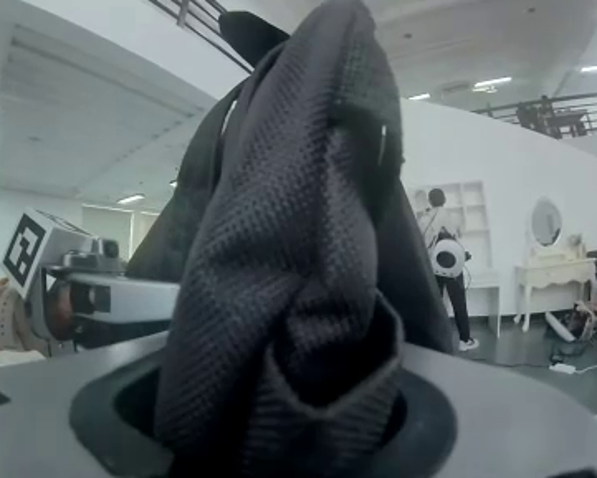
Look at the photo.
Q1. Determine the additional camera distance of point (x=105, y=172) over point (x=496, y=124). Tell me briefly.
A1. Relative to the camera, point (x=105, y=172) is deeper than point (x=496, y=124) by 0.54 m.

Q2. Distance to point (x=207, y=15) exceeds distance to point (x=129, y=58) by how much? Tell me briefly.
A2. Seen from the camera, point (x=207, y=15) lies further off than point (x=129, y=58) by about 0.58 m.

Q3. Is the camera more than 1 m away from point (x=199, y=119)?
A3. Yep.

